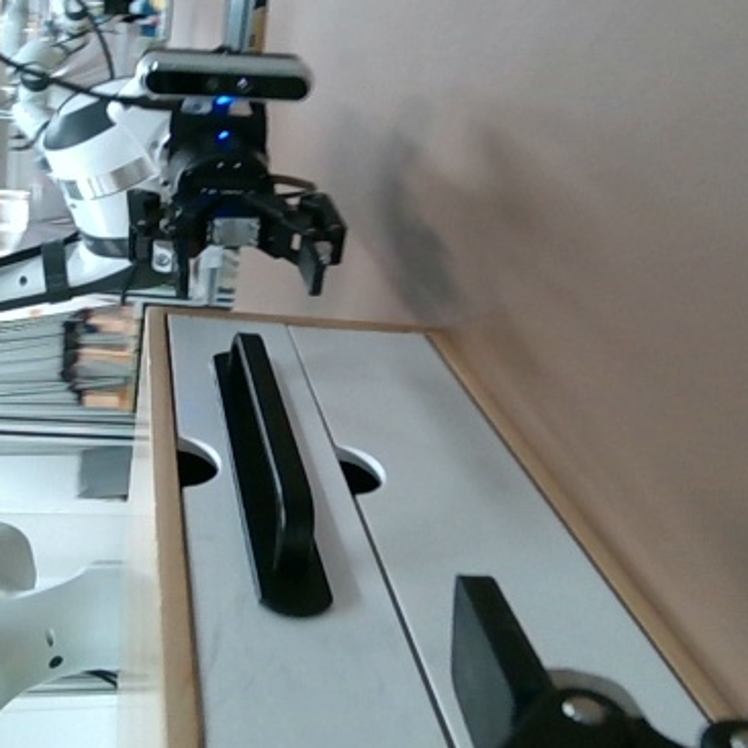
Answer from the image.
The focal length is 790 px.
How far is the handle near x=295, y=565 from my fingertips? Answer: 14.1 cm.
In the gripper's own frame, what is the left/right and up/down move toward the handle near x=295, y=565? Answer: Right by 1.8 cm / down by 5.5 cm.
